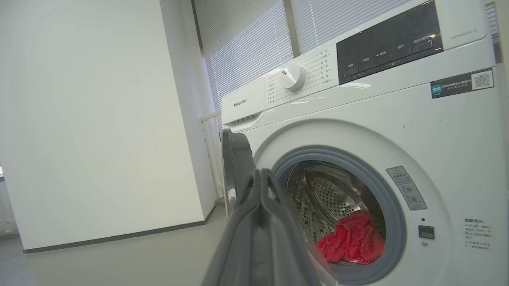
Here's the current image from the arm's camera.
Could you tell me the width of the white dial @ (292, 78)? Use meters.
0.057 meters
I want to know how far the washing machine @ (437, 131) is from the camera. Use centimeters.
26.5 centimeters
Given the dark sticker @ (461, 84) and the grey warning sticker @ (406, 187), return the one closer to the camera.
The dark sticker
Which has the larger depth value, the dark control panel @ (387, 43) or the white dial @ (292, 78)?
The white dial
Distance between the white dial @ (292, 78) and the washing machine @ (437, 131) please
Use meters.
0.266 meters
